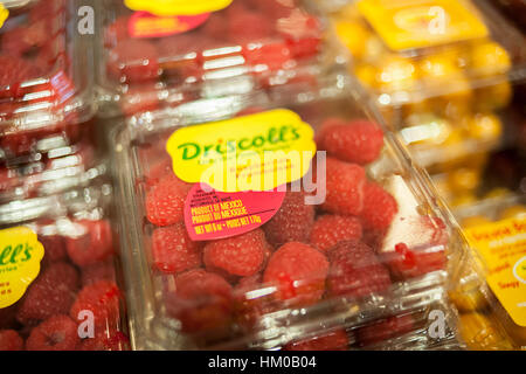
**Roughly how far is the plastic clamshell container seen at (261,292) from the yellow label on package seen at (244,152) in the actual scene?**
About 6.6 centimetres apart.

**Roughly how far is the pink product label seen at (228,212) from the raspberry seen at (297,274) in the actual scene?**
About 3.8 centimetres apart.

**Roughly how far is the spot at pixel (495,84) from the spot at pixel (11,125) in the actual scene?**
About 23.4 centimetres apart.

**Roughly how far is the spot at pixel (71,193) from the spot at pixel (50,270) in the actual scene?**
About 5.3 centimetres apart.

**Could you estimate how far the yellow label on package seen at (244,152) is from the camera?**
Roughly 29.4 centimetres.

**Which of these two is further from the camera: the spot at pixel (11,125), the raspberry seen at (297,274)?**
The spot at pixel (11,125) is further.

